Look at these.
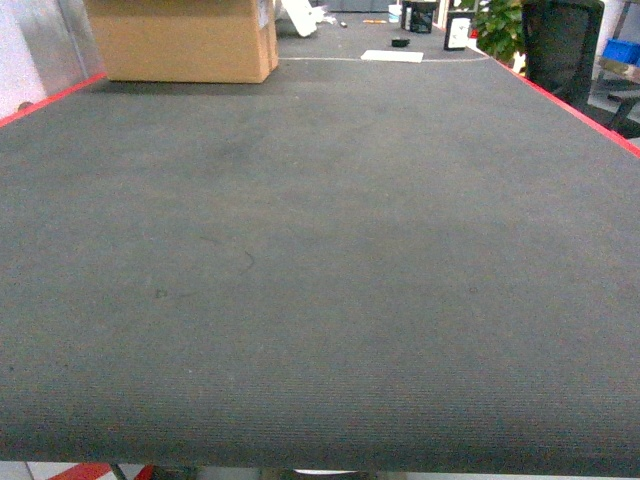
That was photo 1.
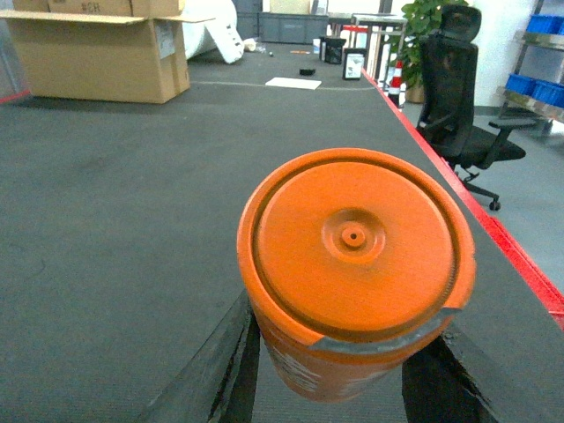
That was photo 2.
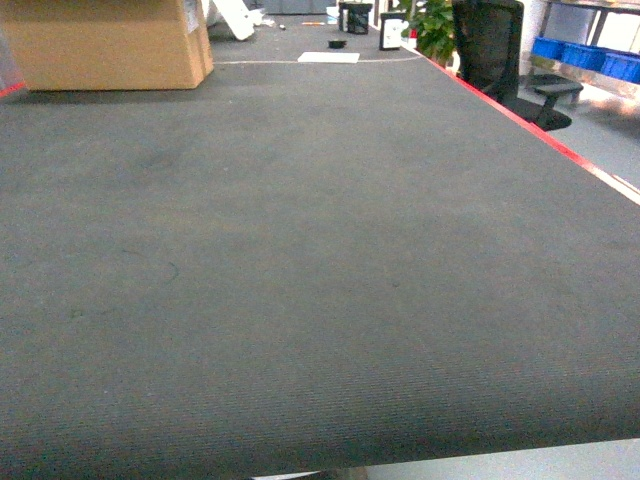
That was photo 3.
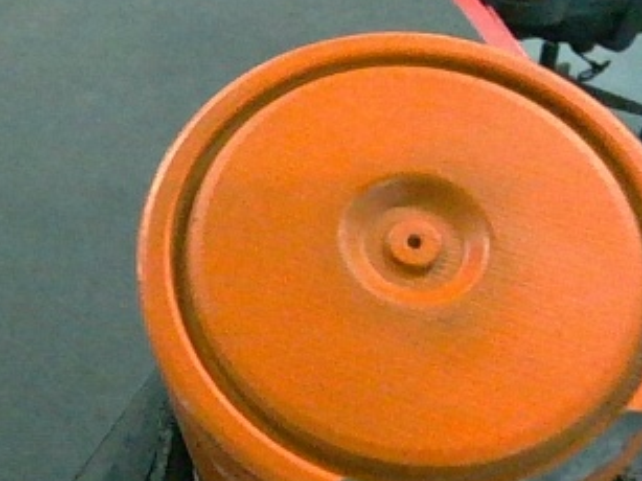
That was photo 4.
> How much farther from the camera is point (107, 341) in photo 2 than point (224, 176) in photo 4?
0.305 m.
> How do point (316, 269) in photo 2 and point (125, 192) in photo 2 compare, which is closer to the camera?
Point (316, 269) in photo 2.
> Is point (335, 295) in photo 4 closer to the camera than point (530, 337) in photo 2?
Yes.
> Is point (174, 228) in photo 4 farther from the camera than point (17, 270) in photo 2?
No.
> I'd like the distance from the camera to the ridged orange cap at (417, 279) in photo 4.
0.067 m.
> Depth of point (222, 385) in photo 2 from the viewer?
0.068 m.
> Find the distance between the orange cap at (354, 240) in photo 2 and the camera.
0.065 m.
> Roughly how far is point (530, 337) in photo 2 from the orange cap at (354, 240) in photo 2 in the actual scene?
0.444 m.
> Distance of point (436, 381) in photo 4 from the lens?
0.064 m.
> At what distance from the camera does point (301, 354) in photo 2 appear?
0.067 m.
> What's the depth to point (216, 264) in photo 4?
0.066 m.
